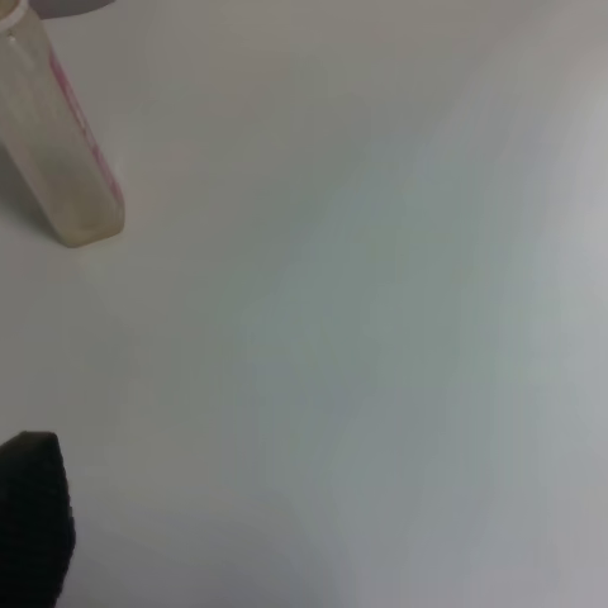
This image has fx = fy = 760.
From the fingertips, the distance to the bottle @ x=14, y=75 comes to 31.2 cm.
